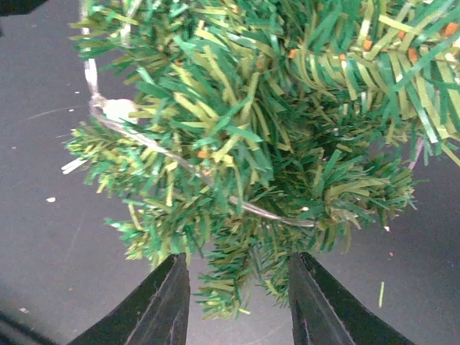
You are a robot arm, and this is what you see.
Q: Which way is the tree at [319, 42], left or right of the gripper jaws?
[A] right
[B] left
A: A
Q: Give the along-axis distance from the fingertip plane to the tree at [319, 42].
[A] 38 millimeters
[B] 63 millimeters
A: A
